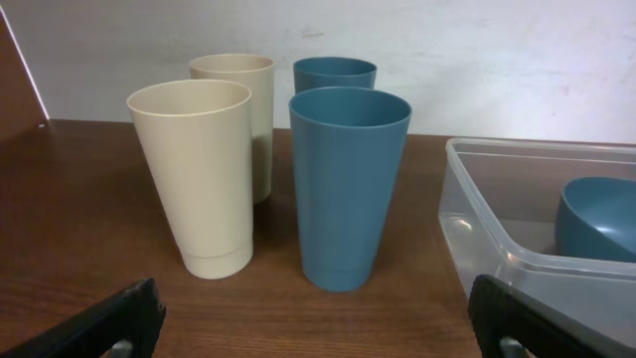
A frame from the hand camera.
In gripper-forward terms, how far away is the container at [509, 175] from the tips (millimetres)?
259 millimetres
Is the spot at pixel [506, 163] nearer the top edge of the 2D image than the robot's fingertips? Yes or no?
Yes
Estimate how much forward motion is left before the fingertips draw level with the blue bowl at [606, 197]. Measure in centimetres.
23.9 centimetres
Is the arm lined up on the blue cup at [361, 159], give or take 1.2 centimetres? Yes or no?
No
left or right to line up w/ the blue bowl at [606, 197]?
Right
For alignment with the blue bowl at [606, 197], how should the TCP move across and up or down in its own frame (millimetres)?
Right 319 millimetres; down 101 millimetres
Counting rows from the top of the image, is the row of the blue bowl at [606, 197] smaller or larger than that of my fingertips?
Smaller
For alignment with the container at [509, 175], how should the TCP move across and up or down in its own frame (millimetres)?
Right 216 millimetres; down 84 millimetres
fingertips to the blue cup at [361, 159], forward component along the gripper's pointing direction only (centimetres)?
12.6 centimetres
